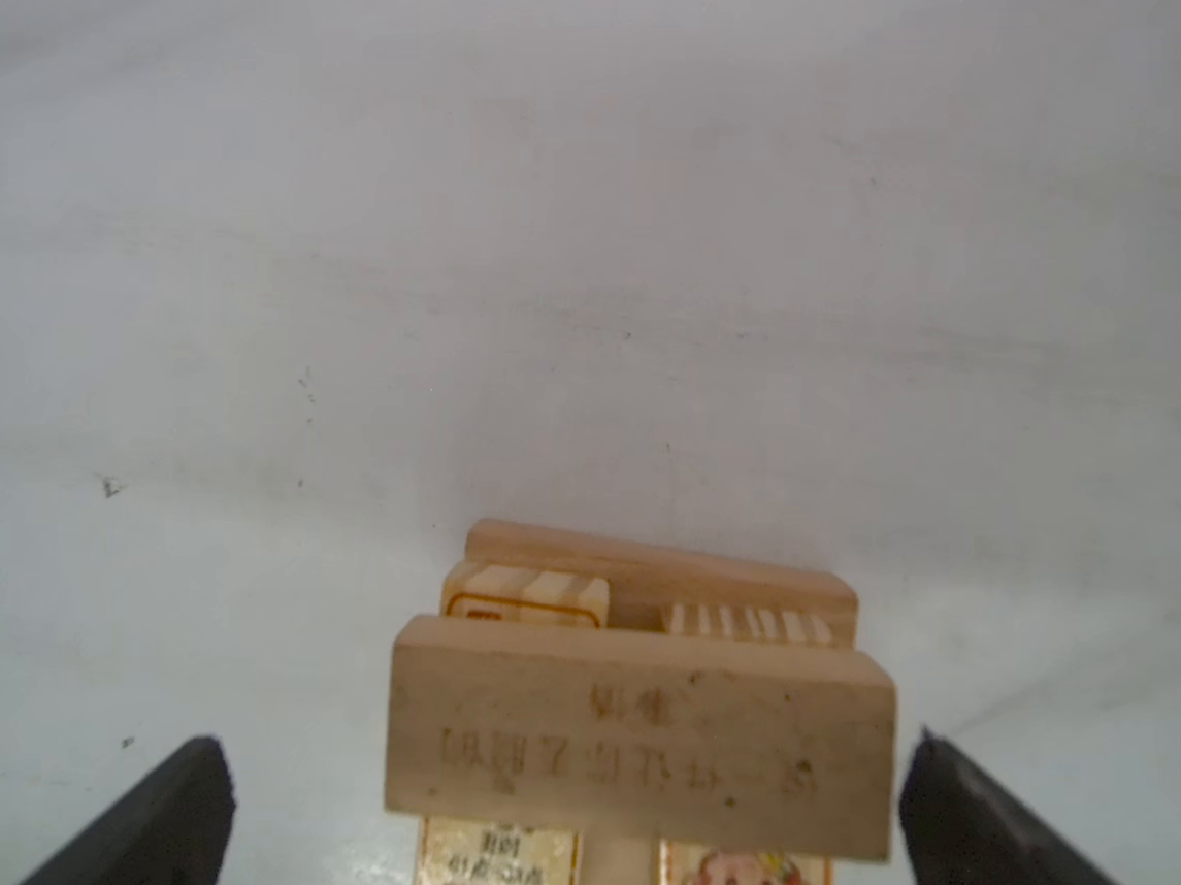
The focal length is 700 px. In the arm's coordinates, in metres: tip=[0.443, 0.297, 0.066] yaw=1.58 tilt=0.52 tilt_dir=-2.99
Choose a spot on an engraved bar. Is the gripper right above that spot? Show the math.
Engraved bar: at (642, 740)
Where the gripper would land: (560, 749)
Error right in the image: about 0.013 m
Error up in the image: about 0.001 m
Image right, in the arm's axes = (cos(yaw), sin(yaw)) = (cos(1.58), sin(1.58)) = (-0.009, 1.000)
Image up, in the arm's axes = (-sin(yaw), cos(yaw)) = (-1.000, -0.009)
Move = error right * image right + error up * image up = 0.013 * (-0.009, 1.000) + 0.001 * (-1.000, -0.009) = (-0.001, 0.013) m
Goal = tip + move = (0.443, 0.297) + (-0.001, 0.013) = (0.442, 0.310) m
Distance to move = sqrt((-0.001)^2 + 0.013^2) = 0.013 m
Lined up (within 0.02 m)? 0.013 < 0.02, so yes
